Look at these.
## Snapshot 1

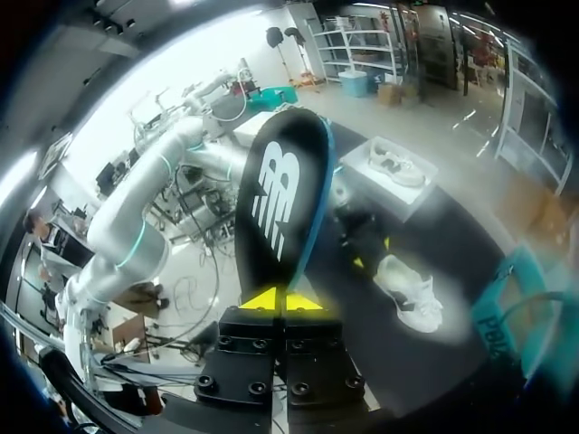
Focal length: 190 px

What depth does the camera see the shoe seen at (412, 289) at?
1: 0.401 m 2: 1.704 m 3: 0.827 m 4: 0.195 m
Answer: 1: 0.401 m
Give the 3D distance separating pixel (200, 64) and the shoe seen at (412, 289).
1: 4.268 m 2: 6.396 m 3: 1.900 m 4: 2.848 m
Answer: 1: 4.268 m
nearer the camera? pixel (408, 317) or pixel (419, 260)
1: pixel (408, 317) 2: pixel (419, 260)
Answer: 1: pixel (408, 317)
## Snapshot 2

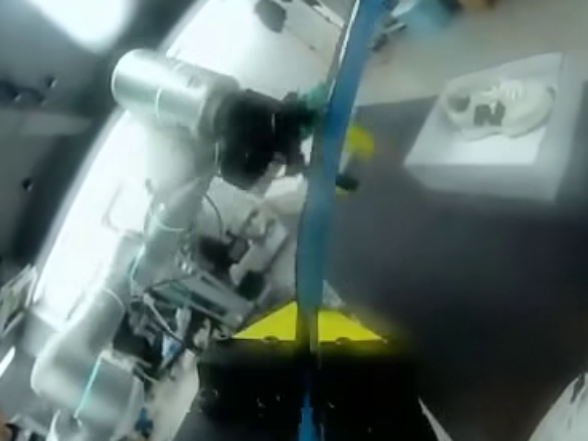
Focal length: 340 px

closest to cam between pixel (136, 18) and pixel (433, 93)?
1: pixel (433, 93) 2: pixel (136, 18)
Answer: 1: pixel (433, 93)
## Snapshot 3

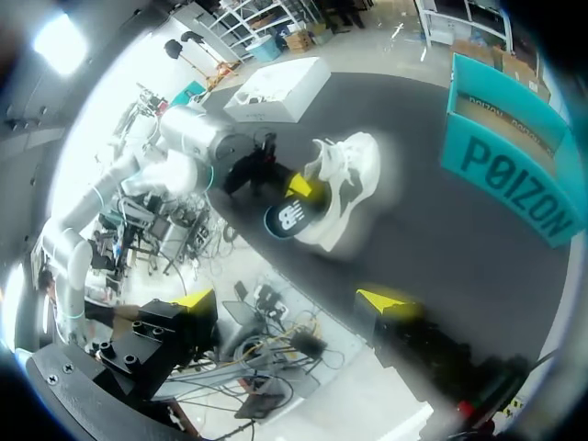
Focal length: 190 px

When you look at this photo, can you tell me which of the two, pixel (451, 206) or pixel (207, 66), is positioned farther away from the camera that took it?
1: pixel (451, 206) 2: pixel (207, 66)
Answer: 2: pixel (207, 66)
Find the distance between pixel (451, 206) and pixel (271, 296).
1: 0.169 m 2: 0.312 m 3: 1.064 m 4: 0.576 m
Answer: 3: 1.064 m
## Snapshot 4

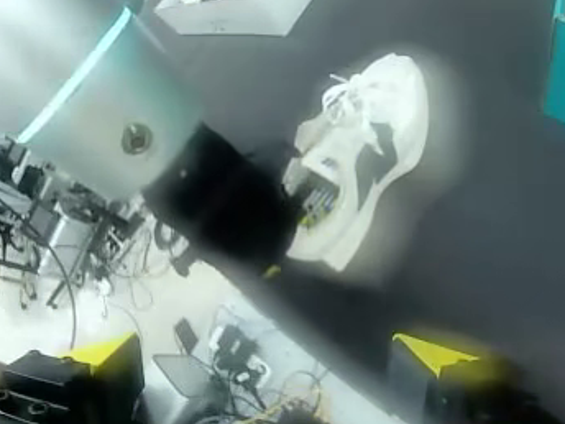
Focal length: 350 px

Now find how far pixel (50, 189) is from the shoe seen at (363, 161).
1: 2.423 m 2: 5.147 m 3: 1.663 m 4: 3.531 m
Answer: 1: 2.423 m
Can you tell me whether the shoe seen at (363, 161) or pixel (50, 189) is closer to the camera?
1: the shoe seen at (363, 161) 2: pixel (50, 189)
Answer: 1: the shoe seen at (363, 161)
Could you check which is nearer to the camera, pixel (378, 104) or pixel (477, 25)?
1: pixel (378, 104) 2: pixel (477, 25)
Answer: 1: pixel (378, 104)
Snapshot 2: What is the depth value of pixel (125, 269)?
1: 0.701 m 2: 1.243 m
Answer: 1: 0.701 m
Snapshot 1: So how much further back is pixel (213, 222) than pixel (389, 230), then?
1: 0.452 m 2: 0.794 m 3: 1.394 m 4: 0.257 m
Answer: 3: 1.394 m
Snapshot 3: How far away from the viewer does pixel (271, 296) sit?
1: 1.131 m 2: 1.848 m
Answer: 1: 1.131 m
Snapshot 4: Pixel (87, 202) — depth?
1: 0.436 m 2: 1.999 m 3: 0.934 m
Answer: 2: 1.999 m
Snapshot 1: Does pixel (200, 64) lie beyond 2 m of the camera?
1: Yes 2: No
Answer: 1: Yes
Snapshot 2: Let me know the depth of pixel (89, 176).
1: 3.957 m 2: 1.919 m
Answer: 1: 3.957 m
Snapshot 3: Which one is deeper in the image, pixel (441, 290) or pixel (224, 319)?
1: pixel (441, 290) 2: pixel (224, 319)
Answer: 2: pixel (224, 319)
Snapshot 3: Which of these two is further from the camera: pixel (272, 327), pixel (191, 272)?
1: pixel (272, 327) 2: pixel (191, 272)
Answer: 2: pixel (191, 272)
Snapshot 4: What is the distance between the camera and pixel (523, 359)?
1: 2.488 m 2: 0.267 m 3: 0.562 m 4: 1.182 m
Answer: 2: 0.267 m
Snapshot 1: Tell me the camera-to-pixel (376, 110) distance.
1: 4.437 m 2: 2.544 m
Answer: 2: 2.544 m
